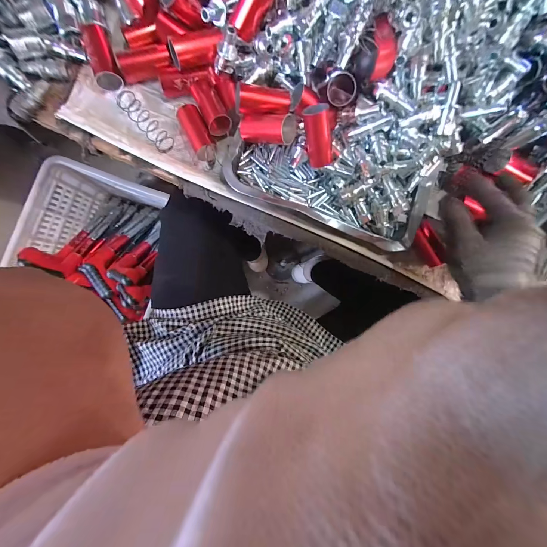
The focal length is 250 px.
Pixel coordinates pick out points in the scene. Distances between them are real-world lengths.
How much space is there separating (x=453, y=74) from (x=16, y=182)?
4.068ft

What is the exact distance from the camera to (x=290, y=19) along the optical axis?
0.263m

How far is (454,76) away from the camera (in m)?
0.276

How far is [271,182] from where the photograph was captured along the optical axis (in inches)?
12.62

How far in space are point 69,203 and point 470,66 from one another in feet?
3.021

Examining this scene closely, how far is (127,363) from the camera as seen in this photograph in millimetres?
400

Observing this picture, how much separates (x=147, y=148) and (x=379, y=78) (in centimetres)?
28.7

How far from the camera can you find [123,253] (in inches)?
27.85

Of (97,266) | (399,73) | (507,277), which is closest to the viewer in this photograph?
(507,277)

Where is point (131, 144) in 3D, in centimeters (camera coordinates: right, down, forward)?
(-18.0, -16.3, 31.7)

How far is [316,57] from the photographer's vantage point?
0.277 meters

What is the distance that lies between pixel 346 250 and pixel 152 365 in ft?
1.244

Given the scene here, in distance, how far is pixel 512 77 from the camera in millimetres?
298

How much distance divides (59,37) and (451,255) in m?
0.525

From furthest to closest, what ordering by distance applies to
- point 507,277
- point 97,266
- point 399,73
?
point 97,266
point 399,73
point 507,277

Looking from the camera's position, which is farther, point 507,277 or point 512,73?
point 512,73

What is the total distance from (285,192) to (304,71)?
0.438 ft

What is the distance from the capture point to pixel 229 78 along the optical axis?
0.312 meters

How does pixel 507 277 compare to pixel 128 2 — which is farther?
pixel 128 2

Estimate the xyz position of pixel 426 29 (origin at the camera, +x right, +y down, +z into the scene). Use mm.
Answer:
(154, -246, 253)

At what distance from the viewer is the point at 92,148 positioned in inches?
12.71

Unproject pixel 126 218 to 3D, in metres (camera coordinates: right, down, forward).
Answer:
(-0.480, -0.180, 0.820)

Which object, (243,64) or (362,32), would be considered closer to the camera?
(362,32)
